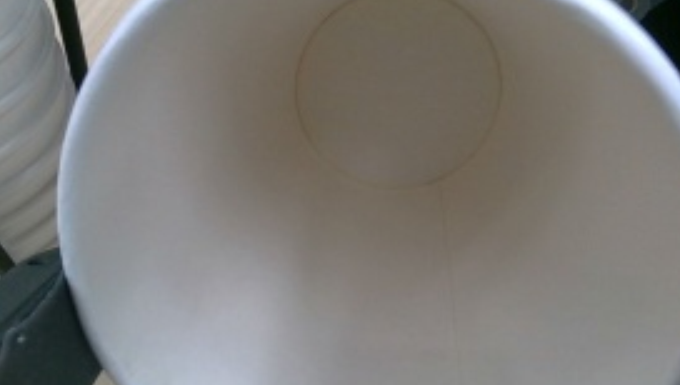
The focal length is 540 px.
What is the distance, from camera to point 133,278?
0.085 meters

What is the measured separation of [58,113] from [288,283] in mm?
104

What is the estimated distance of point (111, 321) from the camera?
0.080 m

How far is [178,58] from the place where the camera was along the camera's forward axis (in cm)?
7.9

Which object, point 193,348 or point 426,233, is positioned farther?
point 426,233

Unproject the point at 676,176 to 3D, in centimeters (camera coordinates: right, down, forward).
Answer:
(4.0, -0.2, 6.8)

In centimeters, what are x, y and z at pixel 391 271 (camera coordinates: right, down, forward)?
(1.1, 1.7, 12.0)

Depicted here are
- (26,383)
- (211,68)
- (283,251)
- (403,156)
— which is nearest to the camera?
(26,383)

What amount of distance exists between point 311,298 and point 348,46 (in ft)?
0.190

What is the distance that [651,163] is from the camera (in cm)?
7.2

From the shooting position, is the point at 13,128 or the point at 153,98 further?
the point at 13,128

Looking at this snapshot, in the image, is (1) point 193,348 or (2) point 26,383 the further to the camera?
(1) point 193,348

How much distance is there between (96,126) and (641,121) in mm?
69

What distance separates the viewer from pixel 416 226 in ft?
0.436

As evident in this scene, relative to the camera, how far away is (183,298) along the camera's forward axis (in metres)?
0.093

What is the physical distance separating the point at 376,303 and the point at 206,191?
0.041m

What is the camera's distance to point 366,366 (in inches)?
3.92

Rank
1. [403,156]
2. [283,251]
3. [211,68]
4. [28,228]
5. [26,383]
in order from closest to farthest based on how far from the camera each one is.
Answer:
[26,383] < [211,68] < [283,251] < [403,156] < [28,228]

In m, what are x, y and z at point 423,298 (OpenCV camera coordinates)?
(0.017, 0.022, 0.111)

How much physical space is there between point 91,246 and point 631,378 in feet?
0.257

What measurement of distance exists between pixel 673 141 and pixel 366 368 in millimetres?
61

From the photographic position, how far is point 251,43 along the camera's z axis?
0.310 feet

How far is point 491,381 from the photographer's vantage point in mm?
92
